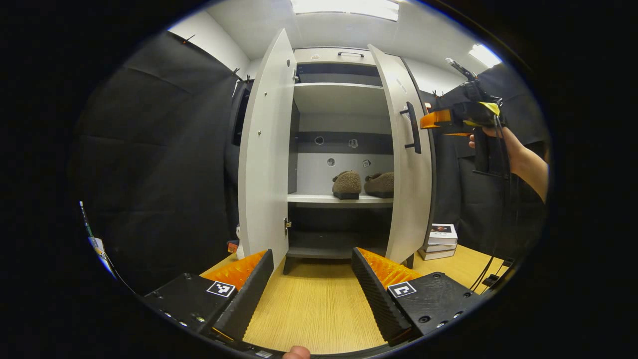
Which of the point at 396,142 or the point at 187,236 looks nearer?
the point at 396,142

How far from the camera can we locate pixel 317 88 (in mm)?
505

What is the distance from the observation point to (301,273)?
0.48m

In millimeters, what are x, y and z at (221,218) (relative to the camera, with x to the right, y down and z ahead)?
(-621, 273, 873)

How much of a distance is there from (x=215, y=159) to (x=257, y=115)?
79.1 centimetres

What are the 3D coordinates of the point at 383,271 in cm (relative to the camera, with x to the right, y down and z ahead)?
(5.2, 8.0, 9.8)

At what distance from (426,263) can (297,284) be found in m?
0.52

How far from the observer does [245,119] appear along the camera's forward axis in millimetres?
234

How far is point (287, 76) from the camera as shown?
40.6cm

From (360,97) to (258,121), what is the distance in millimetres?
483

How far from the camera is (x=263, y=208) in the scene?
314 millimetres

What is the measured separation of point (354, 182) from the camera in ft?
1.39

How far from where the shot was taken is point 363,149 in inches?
28.49

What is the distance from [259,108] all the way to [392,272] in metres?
0.34

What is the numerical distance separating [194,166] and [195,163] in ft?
0.07

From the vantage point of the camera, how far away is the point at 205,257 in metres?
0.67

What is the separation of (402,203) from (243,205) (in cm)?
27.7

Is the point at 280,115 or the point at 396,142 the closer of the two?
the point at 396,142

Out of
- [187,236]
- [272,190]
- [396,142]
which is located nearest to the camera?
[396,142]

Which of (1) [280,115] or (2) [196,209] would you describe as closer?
(1) [280,115]

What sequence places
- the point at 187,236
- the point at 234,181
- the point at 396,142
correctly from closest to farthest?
the point at 396,142 → the point at 187,236 → the point at 234,181

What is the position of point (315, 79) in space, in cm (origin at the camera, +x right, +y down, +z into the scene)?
(-0.8, -54.3, 60.9)

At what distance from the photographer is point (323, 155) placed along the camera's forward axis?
73.3 centimetres
